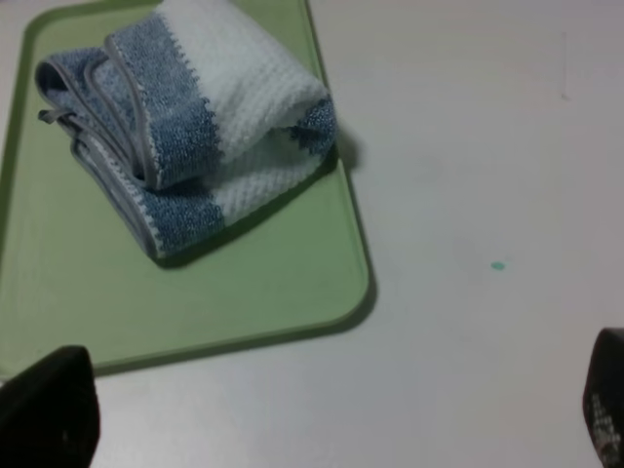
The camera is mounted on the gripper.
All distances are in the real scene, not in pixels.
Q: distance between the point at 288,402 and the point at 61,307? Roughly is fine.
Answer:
17 centimetres or so.
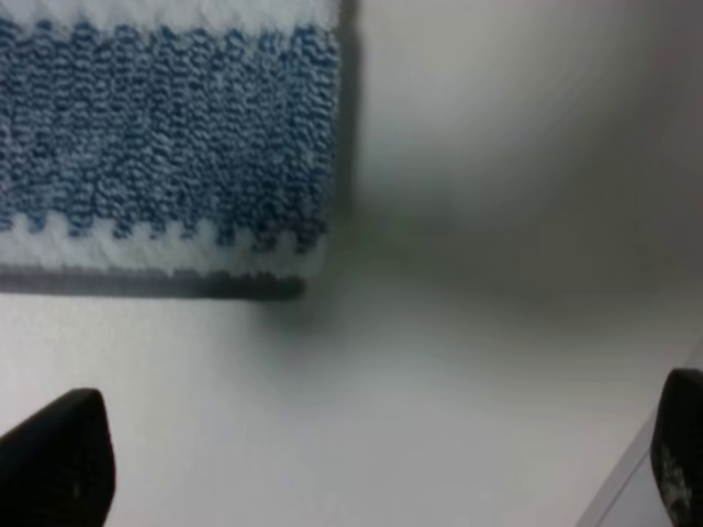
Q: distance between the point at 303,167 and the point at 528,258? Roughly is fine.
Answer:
7 centimetres or so.
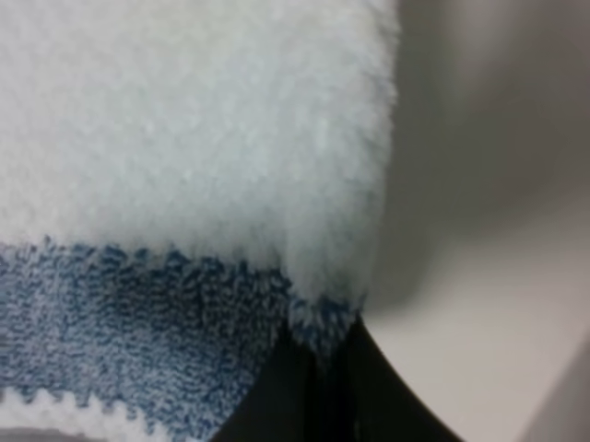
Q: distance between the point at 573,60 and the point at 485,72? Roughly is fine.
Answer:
3 centimetres or so.
